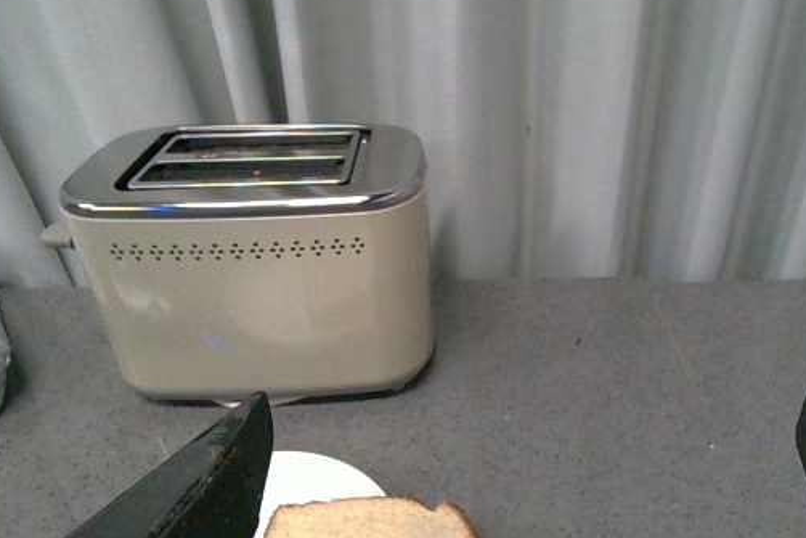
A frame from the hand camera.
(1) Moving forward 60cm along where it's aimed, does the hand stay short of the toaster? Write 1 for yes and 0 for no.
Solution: 0
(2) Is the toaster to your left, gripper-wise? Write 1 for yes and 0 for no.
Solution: 1
